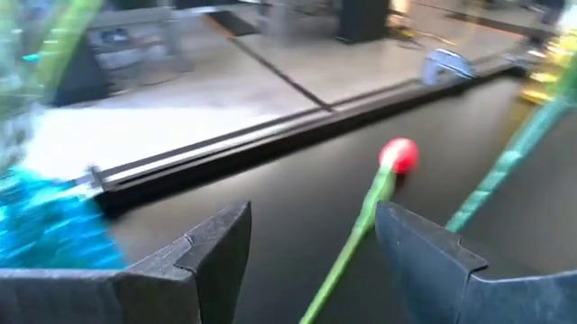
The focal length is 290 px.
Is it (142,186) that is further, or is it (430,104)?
(430,104)

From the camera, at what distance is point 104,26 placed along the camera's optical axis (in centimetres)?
254.5

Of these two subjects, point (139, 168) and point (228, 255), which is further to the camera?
point (139, 168)

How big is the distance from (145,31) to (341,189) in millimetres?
3234

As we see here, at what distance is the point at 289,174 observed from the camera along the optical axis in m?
0.346

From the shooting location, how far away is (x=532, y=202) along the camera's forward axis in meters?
0.308

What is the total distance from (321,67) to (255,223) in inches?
112.79

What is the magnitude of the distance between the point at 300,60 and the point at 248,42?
33.73 inches

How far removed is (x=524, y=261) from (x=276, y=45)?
355.2 cm

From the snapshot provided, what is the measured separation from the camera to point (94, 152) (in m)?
1.845

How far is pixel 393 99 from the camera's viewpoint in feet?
1.536

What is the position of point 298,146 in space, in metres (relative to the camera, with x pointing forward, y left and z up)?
(0.390, -0.011, 0.024)

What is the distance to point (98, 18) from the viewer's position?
2.500m

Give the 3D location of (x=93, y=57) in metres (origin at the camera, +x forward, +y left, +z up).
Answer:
(2.282, 1.556, 0.850)

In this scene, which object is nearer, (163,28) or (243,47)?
(163,28)

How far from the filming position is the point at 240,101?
237.1 cm

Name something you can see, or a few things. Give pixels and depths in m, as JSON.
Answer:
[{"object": "blue vase", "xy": [41, 229], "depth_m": 0.145}]

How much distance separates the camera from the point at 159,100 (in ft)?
7.837
